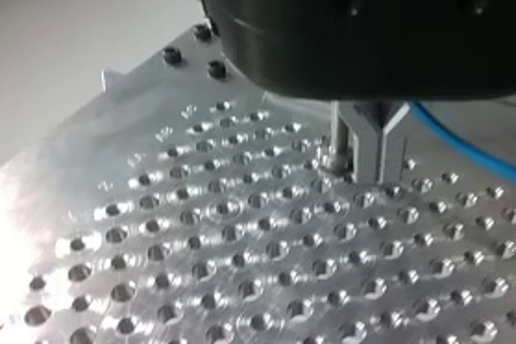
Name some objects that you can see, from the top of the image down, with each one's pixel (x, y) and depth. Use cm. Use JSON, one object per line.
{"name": "black screw", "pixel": [202, 30], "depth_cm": 33.8}
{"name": "black screw", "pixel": [171, 54], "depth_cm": 31.7}
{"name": "black screw", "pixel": [215, 69], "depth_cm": 30.8}

